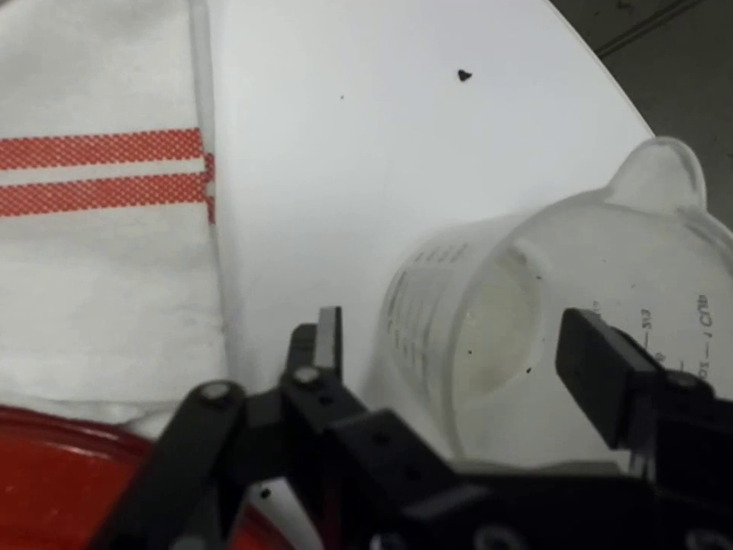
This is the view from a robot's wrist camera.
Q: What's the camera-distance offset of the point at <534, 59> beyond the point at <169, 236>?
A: Relative to the point at <169, 236>, the point at <534, 59> is further back by 3.2 centimeters.
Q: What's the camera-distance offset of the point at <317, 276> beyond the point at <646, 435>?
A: Relative to the point at <646, 435>, the point at <317, 276> is further back by 9.2 centimeters.
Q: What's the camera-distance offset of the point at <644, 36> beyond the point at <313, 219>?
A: Relative to the point at <313, 219>, the point at <644, 36> is further back by 84.1 centimeters.
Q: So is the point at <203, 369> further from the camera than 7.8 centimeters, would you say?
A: yep
